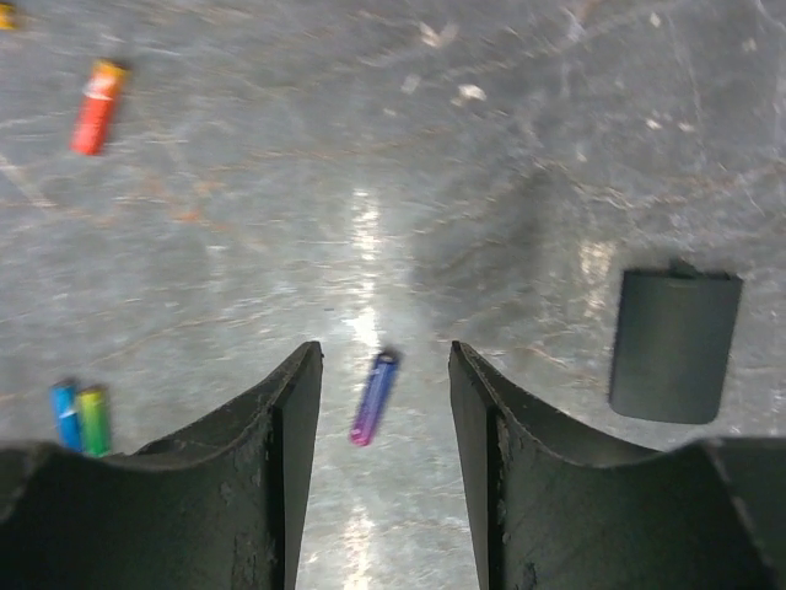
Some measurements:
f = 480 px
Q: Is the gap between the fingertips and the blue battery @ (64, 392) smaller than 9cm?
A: No
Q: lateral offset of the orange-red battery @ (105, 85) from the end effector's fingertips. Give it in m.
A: 0.119m to the left
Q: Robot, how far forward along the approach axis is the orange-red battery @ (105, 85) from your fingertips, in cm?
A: 12.0cm
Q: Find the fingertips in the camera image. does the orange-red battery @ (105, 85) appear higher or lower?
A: Higher
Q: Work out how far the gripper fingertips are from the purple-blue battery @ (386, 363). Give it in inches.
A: 2.3in
